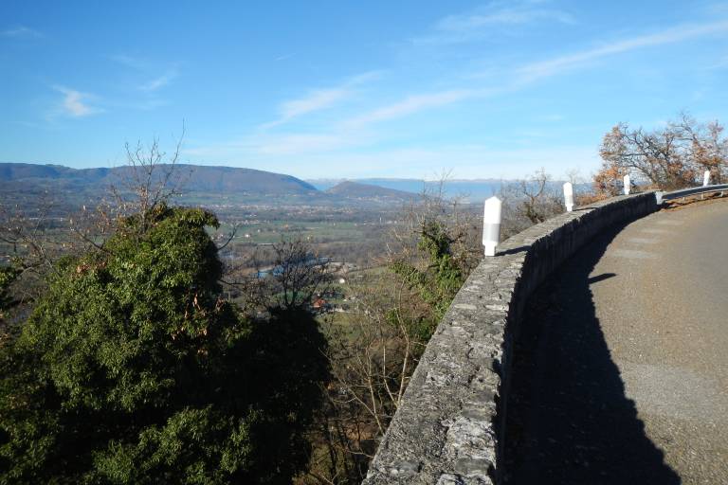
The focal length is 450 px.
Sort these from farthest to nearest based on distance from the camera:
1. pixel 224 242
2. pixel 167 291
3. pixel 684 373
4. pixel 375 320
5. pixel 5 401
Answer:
pixel 224 242 → pixel 375 320 → pixel 167 291 → pixel 5 401 → pixel 684 373

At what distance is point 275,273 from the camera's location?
17953mm

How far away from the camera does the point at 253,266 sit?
18719mm

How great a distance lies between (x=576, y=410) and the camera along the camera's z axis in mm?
3547

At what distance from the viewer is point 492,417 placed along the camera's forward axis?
247cm

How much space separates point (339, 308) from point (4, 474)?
35.7 feet

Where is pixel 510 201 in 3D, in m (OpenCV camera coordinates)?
(5.62, -1.58, 17.39)

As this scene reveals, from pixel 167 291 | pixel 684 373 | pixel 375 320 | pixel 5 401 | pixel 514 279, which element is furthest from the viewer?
pixel 375 320

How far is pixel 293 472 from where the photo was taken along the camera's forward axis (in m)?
10.4

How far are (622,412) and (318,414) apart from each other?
428 inches

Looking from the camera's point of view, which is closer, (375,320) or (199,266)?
(199,266)

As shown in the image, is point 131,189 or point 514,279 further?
point 131,189

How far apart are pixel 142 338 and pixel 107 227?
19.0 ft

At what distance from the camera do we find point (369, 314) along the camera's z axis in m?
12.1

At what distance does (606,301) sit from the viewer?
6.02 metres

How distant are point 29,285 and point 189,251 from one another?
5.80 metres

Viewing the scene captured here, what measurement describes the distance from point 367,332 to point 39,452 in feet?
23.7

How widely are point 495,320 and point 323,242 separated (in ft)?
105

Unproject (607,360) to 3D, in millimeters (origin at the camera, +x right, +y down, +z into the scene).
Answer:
(2351, 1141, 4379)

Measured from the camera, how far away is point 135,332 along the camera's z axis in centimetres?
831

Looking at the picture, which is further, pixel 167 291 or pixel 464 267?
pixel 464 267

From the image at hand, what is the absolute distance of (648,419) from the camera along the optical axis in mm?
3428

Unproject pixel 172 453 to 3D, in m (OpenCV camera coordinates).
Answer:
(-3.18, 3.50, 7.51)
